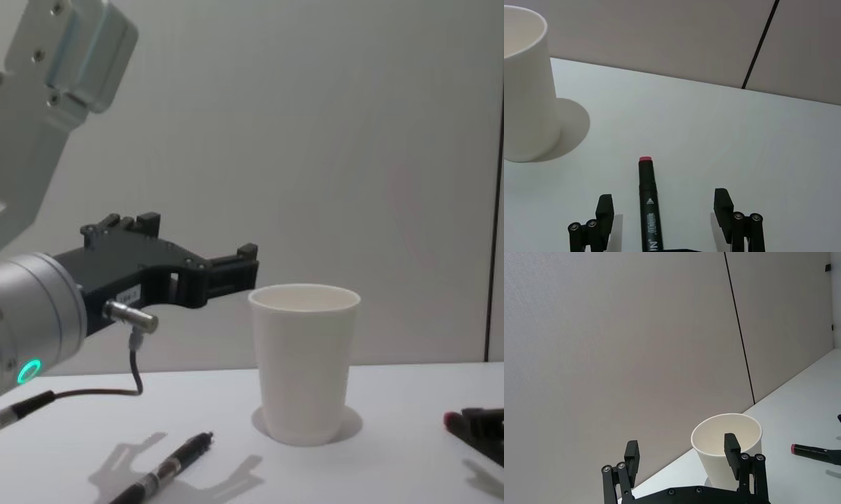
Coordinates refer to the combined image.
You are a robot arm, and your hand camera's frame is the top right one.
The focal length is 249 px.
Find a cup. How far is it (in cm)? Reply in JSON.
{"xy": [508, 84], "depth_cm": 17.1}
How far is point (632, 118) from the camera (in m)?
0.288
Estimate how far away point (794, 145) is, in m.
0.275
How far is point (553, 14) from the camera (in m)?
0.315
